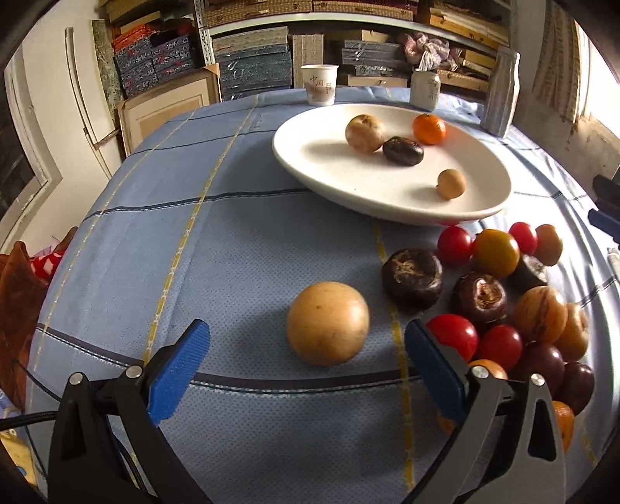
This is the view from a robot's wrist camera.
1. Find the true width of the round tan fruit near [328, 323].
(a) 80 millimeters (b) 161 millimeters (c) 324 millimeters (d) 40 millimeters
(d) 40 millimeters
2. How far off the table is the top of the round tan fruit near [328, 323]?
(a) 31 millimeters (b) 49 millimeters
(a) 31 millimeters
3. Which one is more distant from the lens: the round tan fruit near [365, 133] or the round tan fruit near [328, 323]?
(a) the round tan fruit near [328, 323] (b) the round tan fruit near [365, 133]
(b) the round tan fruit near [365, 133]
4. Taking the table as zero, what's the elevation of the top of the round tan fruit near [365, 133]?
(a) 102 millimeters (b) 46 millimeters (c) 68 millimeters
(b) 46 millimeters
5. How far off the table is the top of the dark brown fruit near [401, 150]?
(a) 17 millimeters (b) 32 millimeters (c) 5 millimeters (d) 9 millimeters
(b) 32 millimeters
